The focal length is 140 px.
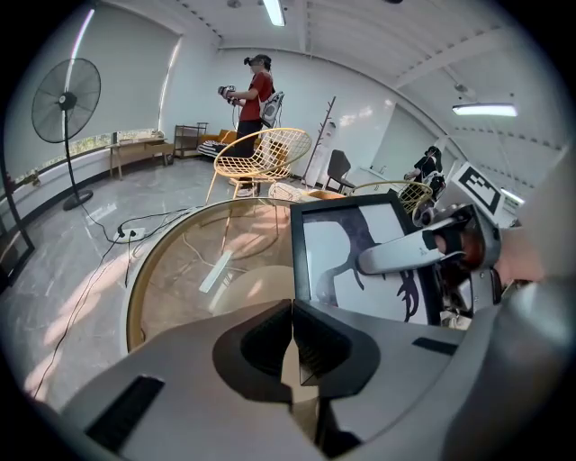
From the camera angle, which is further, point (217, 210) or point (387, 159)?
point (387, 159)

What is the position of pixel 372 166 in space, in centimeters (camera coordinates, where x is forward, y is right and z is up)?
(256.9, 180.1, 143.6)

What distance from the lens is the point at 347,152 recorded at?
247.7 centimetres

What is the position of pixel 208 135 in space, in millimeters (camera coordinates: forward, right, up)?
(2156, -1639, 1923)

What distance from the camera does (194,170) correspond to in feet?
5.74

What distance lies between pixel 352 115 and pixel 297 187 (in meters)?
1.92

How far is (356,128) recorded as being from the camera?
221.3 centimetres

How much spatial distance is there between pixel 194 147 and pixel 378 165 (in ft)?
13.84

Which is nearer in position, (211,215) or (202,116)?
(211,215)

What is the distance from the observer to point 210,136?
2.19 metres

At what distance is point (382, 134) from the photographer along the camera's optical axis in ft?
7.22

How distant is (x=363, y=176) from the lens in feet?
7.93

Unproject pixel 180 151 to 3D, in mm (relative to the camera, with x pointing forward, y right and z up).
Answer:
(2092, -2232, 1622)

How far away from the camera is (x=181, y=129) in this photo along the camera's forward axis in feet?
6.46

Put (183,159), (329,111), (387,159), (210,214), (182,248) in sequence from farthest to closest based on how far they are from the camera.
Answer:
(387,159)
(183,159)
(329,111)
(210,214)
(182,248)

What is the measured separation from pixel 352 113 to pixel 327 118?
80.0 centimetres

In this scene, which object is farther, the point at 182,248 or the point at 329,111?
the point at 329,111

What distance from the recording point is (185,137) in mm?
2167

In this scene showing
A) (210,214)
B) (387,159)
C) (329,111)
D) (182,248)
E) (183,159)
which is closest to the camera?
(182,248)

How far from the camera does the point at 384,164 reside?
251.8cm

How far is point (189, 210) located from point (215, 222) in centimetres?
87.0

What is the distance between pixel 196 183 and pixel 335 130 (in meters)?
2.63

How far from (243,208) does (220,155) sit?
57.8cm
